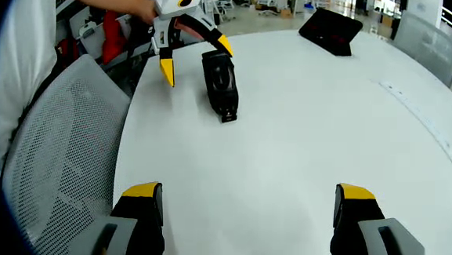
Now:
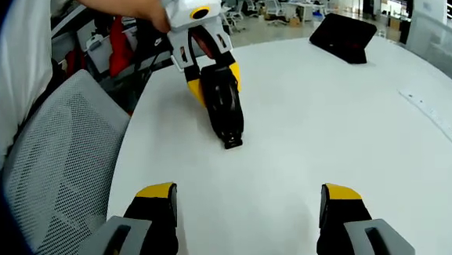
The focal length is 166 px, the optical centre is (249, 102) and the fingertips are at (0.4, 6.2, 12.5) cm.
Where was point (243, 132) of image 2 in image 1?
[238, 109]
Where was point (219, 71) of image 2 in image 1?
[221, 58]
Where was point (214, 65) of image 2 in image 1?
[215, 52]
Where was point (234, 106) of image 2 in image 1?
[231, 86]
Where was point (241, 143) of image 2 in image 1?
[236, 119]
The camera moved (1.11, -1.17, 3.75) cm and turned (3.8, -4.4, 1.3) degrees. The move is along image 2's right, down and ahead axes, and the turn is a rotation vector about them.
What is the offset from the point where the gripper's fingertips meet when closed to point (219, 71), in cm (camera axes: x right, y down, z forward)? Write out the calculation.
Match in image 1: (221, 58)
Lens distortion: too large to triangulate
Depth ≈ 21.2 cm
Right of the camera ≈ -3.9 cm
Down from the camera ≈ -4.1 cm
Offset = (right, down, depth) - fingertips = (-3.9, -4.1, 21.2) - (0.4, 6.2, 12.5) = (-4.3, -10.3, 8.7) cm
Between the fingers? no
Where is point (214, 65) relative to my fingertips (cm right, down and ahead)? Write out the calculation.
Match in image 1: (215, 52)
Lens distortion: too large to triangulate
Depth ≈ 22.4 cm
Right of the camera ≈ -4.9 cm
Down from the camera ≈ -5.2 cm
Offset = (right, down, depth) - fingertips = (-4.9, -5.2, 22.4) - (0.4, 6.2, 12.5) = (-5.3, -11.4, 9.9) cm
Between the fingers? no
